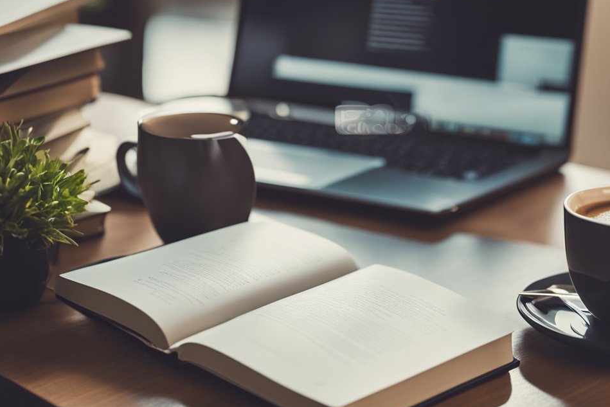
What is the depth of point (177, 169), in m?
0.667
